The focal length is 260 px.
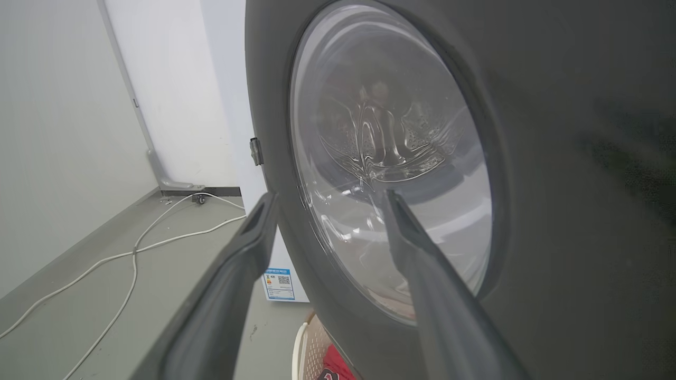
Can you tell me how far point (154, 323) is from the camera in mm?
654

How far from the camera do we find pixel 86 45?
85.8cm

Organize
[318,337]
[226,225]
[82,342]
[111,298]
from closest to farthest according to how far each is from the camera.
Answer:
1. [318,337]
2. [82,342]
3. [111,298]
4. [226,225]

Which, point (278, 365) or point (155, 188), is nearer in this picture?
point (278, 365)

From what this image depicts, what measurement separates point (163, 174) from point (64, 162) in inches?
15.95

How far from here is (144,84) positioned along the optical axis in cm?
103.1

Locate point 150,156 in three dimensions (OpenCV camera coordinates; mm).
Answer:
(-830, -113, 1146)

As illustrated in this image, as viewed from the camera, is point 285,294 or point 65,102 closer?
point 285,294

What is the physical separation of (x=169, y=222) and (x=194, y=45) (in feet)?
2.319

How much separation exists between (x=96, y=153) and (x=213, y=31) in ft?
2.865

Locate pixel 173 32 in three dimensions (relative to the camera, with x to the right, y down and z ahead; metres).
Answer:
(-0.596, -0.548, 0.931)

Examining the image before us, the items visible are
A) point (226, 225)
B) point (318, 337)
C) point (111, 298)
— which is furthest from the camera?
point (226, 225)

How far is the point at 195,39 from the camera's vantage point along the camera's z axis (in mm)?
936

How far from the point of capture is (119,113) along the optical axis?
100.0cm

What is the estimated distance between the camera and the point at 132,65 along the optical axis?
0.999 meters

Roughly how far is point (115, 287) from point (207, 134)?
64.0cm

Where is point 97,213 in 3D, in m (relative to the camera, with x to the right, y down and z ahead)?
(-0.872, 0.116, 0.920)

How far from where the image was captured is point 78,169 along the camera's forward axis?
852 mm

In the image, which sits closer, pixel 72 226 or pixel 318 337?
pixel 318 337

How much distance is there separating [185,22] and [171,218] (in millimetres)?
770

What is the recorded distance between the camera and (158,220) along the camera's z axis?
108.8cm

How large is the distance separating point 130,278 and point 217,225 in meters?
0.321

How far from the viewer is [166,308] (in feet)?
2.285
